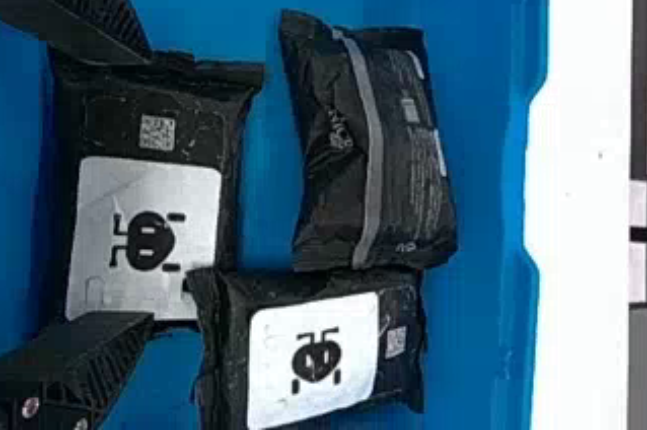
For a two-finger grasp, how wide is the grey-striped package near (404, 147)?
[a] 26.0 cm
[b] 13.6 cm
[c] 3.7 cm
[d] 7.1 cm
[d]
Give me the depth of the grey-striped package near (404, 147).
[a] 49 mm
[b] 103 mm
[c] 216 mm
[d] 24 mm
[c]
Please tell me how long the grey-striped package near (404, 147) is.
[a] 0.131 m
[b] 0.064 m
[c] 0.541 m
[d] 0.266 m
[a]
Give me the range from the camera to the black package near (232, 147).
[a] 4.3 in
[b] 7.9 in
[b]
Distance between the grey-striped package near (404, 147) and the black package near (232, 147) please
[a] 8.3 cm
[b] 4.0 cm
[a]
